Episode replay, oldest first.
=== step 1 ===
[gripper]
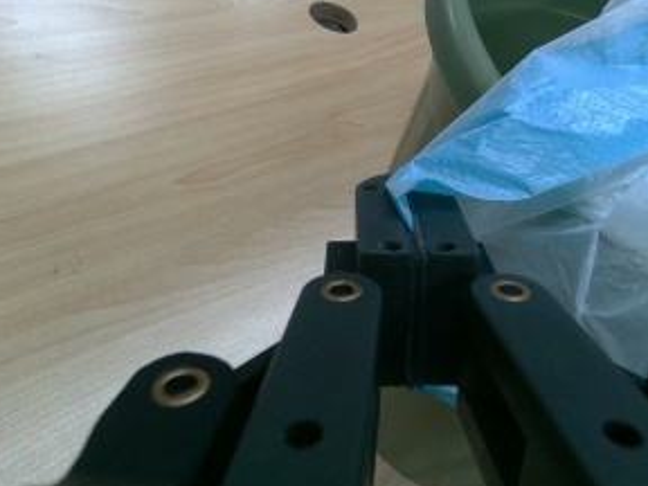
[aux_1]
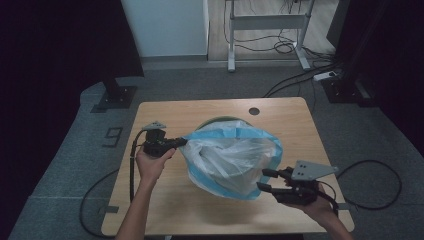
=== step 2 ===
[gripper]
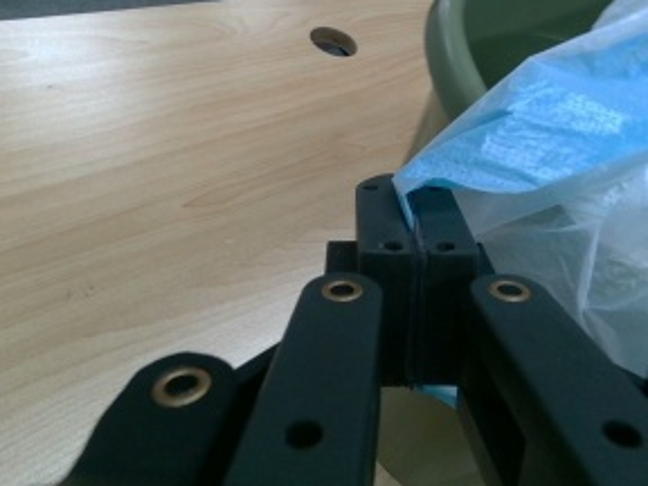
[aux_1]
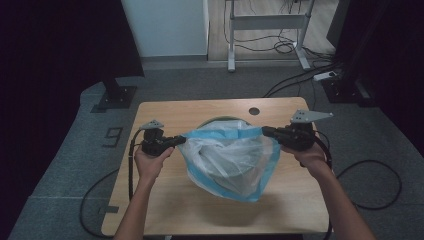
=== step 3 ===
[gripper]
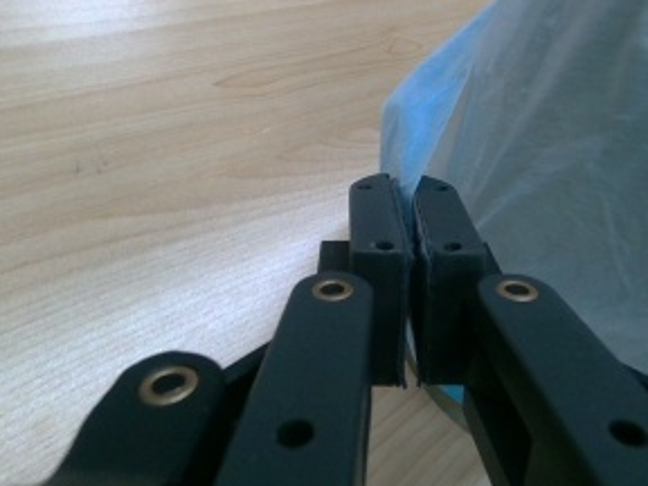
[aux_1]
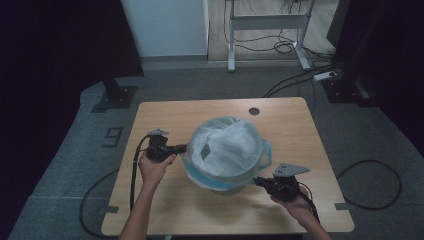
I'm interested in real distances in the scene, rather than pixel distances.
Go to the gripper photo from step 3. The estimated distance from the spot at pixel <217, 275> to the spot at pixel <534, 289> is 6.4 inches.
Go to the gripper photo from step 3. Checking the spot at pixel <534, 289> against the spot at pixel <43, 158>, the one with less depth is the spot at pixel <534, 289>.
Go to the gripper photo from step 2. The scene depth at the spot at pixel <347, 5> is 21.0 inches.
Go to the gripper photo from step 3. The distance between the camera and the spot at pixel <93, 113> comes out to 9.3 inches.
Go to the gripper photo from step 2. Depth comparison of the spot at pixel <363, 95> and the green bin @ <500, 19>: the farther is the spot at pixel <363, 95>.
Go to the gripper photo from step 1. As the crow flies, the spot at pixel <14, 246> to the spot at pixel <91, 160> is 2.7 inches.
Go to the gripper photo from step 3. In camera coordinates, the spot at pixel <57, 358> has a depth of 7.3 inches.
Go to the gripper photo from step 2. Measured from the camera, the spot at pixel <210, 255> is 11.9 inches away.
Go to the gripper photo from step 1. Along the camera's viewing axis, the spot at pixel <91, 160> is 11.9 inches out.
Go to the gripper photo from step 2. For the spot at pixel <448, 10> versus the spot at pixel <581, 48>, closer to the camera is the spot at pixel <581, 48>.
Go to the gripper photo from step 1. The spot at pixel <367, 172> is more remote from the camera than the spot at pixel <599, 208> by 9.8 inches.
